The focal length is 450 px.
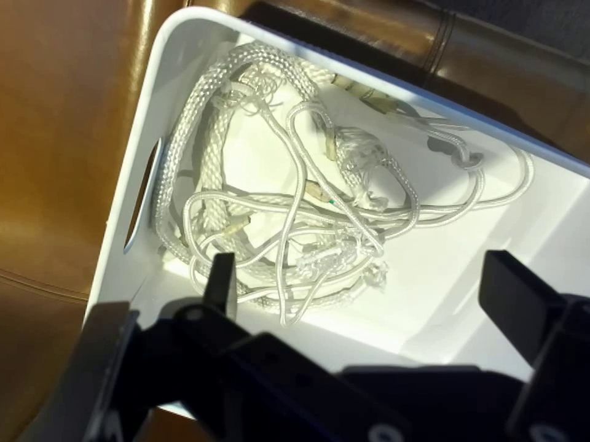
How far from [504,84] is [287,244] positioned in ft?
0.820

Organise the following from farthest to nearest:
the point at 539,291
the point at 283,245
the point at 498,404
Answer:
the point at 283,245, the point at 539,291, the point at 498,404

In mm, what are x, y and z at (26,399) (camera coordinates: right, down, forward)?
(-234, 156, 384)

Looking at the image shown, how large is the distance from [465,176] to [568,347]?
349 millimetres

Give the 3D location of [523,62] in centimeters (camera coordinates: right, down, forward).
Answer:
(20.3, -14.1, 40.8)

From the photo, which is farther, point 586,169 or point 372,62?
point 372,62

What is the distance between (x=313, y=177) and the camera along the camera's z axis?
0.424m

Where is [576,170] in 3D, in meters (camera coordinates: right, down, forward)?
(0.163, -0.029, 0.268)

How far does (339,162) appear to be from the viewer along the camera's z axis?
416 millimetres

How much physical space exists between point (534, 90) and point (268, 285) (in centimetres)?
31.4

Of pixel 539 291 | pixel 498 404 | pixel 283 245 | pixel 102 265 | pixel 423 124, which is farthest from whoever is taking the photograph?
pixel 283 245

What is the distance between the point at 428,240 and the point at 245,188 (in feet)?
0.617

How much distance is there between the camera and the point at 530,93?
417mm

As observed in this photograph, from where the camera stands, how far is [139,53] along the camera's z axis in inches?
15.80

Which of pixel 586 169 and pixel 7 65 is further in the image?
pixel 7 65

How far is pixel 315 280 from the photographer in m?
0.469

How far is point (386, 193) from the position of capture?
0.429 metres

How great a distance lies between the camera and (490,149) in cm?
41.0

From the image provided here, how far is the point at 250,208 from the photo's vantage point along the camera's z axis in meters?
0.431

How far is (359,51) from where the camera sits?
41.0 centimetres

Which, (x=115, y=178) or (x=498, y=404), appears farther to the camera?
(x=115, y=178)

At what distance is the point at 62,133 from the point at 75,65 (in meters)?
0.068

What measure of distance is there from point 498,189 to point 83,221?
41.5 cm
